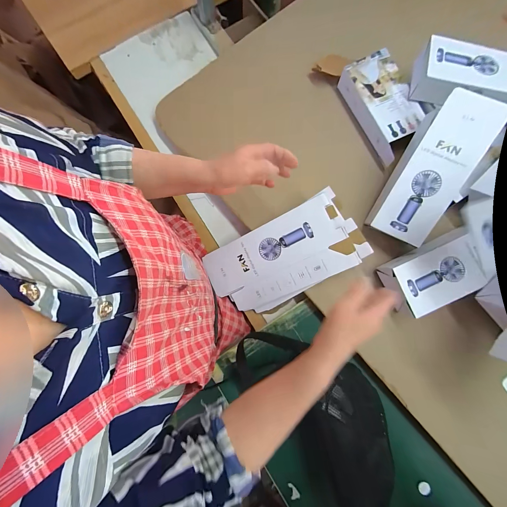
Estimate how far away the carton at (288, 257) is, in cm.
48.0
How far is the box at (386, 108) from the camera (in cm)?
50.9
